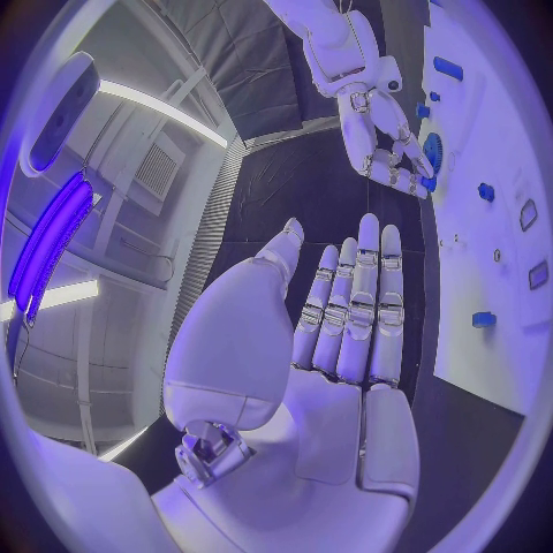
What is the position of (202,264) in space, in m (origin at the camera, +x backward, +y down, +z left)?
(-1.299, -0.102, 0.685)

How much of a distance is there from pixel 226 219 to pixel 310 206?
2.408 feet

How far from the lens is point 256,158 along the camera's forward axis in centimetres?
118.7

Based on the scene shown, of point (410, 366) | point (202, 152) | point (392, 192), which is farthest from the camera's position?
point (202, 152)

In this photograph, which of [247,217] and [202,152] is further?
[202,152]

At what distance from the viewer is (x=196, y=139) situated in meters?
1.949

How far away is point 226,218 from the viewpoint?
1232 millimetres

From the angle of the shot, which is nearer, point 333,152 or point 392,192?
point 392,192

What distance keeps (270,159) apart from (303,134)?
11.91 inches

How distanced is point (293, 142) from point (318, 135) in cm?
20.0

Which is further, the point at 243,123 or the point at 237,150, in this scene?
the point at 237,150

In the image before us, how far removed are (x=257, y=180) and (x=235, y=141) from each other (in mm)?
873

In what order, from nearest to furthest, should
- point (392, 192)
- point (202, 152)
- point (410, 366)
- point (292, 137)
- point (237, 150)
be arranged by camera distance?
point (410, 366) → point (392, 192) → point (292, 137) → point (237, 150) → point (202, 152)

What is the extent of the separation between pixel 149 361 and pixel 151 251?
3.759 feet

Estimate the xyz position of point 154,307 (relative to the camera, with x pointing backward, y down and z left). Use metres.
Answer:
(-1.594, 0.288, 1.559)

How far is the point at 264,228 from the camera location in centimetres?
96.3

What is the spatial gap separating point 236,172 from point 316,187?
87.5 cm

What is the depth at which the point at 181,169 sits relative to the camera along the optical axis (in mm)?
1845

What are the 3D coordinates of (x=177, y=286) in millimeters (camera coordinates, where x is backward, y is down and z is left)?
(-1478, 67, 1084)

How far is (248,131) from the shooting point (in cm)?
109.5

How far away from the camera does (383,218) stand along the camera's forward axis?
1.988 ft

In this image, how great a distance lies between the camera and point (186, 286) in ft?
4.598

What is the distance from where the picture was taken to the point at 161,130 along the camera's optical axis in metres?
1.415
